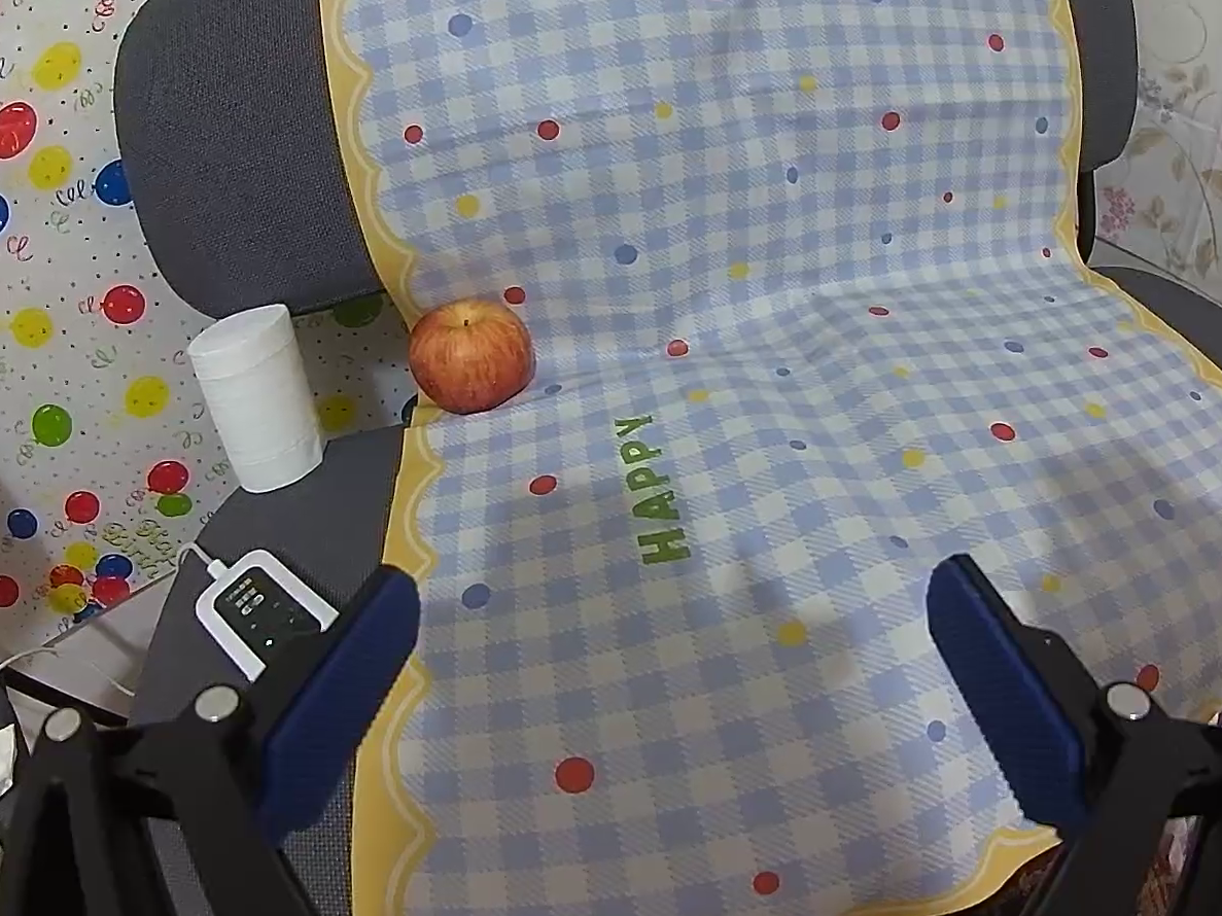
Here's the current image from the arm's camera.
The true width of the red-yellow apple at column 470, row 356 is 8.0 cm.
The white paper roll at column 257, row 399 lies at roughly 33.0 cm from the camera.
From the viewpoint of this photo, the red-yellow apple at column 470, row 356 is 38.2 cm away.
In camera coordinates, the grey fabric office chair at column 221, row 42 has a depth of 28.2 cm.
